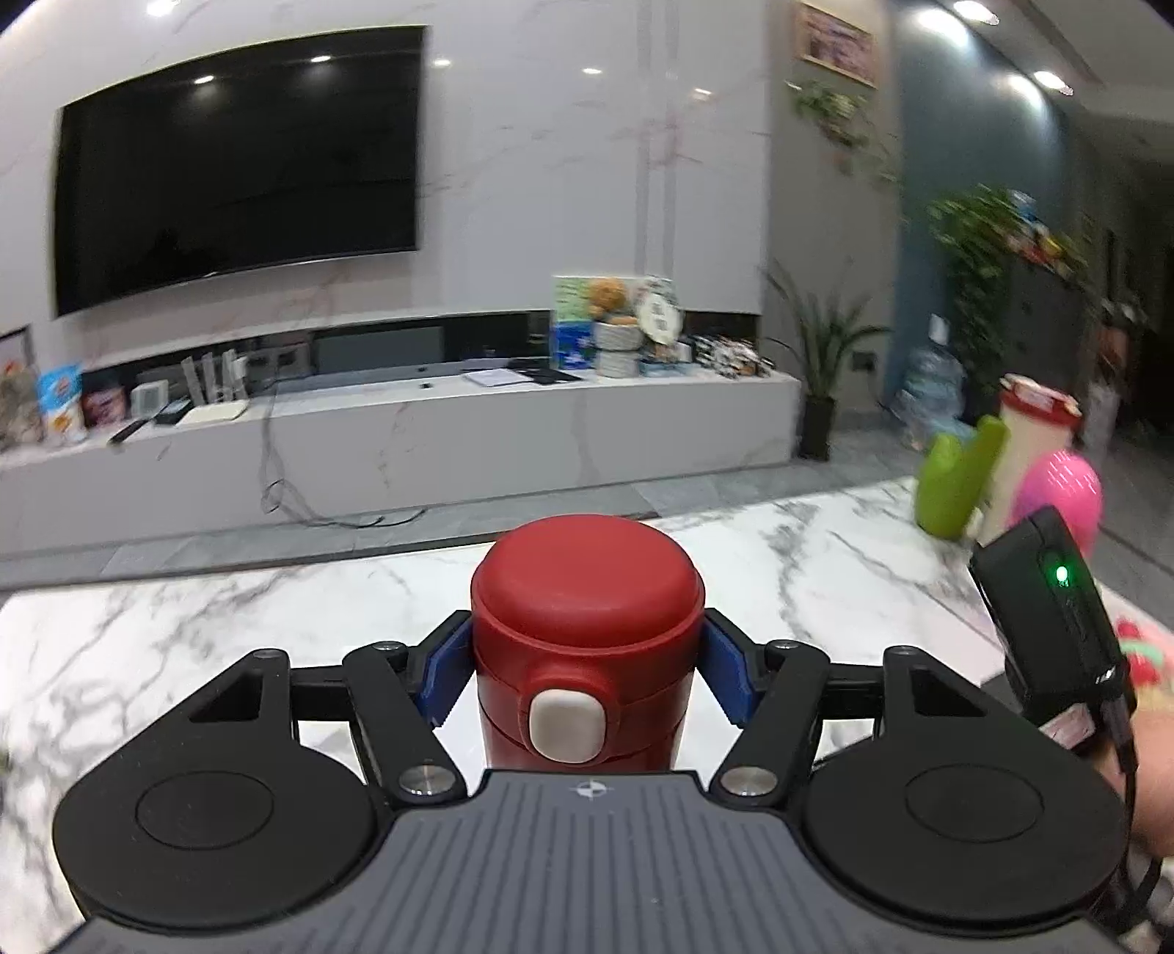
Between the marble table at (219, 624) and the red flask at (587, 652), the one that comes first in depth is the red flask.
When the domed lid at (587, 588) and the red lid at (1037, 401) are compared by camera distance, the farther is the red lid.
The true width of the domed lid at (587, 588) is 53 millimeters.
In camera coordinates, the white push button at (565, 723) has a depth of 108 millimeters.
